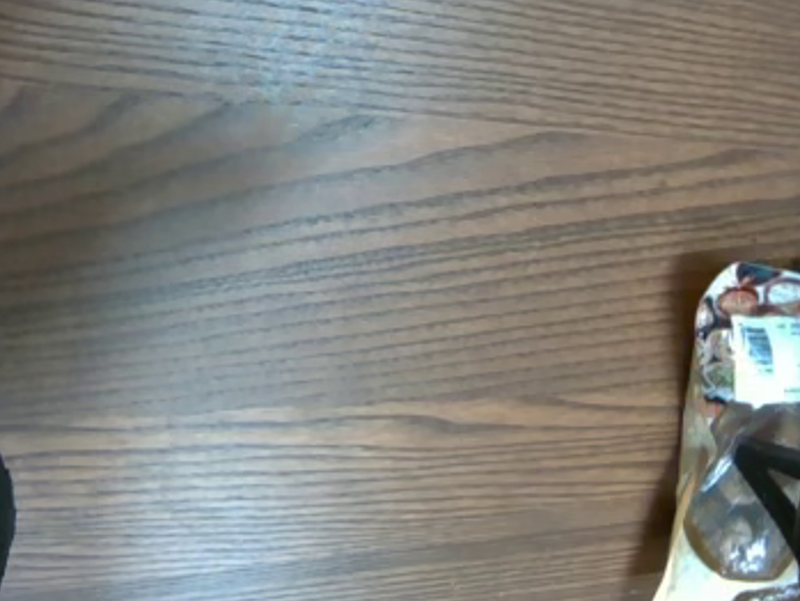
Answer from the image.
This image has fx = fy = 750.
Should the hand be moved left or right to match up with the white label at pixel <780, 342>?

right

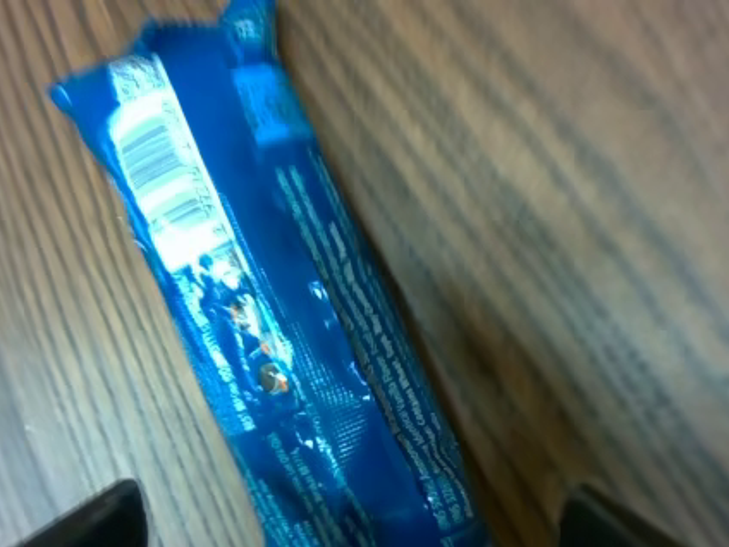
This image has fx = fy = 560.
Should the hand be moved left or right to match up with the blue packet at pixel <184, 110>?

left

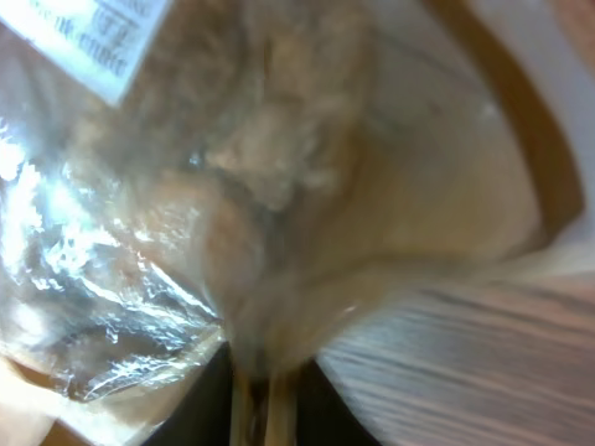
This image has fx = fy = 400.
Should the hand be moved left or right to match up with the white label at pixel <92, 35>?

left

